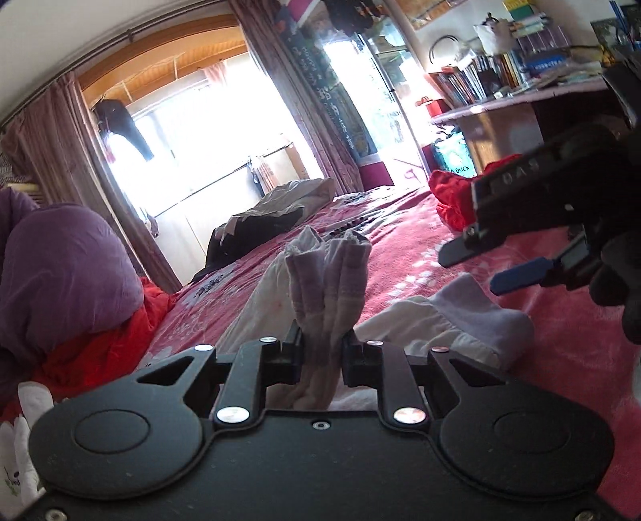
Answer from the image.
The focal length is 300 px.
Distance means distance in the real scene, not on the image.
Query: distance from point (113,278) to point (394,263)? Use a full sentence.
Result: A straight line from point (113,278) to point (394,263) would be 0.63 meters long.
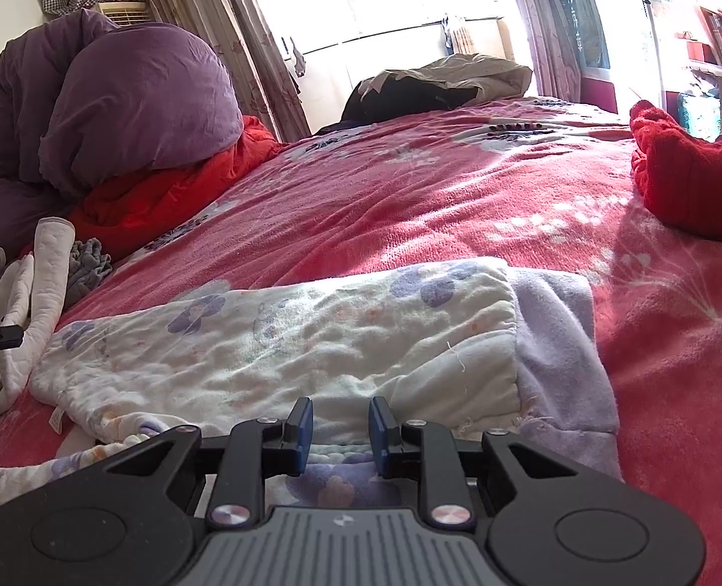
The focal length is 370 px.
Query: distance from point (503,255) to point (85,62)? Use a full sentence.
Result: A straight line from point (503,255) to point (85,62) would be 0.79 meters long.
